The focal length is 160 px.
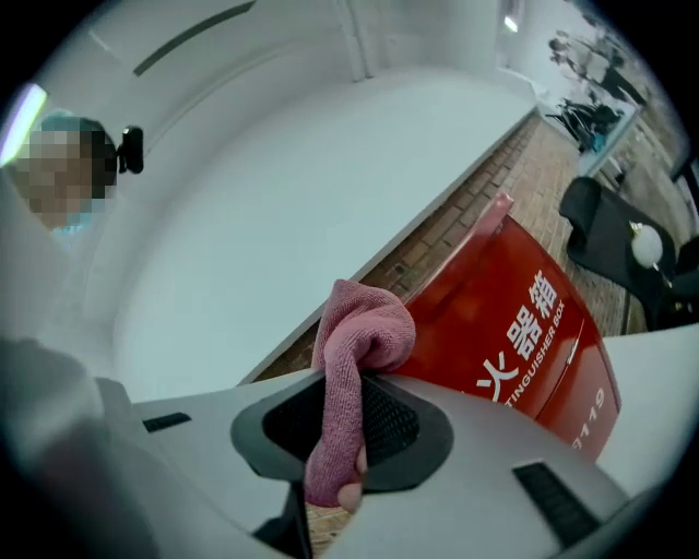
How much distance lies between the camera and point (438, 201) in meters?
0.495

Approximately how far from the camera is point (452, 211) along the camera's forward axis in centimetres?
57.5

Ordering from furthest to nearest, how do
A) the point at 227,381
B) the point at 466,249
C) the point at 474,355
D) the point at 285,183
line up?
the point at 285,183 > the point at 227,381 > the point at 466,249 > the point at 474,355

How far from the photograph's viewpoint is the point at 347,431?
0.271 ft

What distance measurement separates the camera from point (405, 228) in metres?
0.468

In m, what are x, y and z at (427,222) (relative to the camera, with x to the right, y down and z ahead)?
(0.312, -0.241, 0.585)

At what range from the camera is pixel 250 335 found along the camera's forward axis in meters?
0.451

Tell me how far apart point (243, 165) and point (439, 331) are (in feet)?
3.675

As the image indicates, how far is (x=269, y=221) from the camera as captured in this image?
0.547 m

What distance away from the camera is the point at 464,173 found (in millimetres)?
482

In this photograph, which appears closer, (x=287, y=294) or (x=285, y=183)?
(x=287, y=294)

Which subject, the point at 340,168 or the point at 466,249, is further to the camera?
the point at 340,168

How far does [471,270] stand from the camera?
14.5 centimetres

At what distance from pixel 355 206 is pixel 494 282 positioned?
1.490ft

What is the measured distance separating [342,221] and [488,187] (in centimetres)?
73.0

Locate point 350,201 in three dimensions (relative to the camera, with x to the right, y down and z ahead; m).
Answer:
(0.008, -0.272, 0.509)

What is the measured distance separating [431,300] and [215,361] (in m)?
0.661
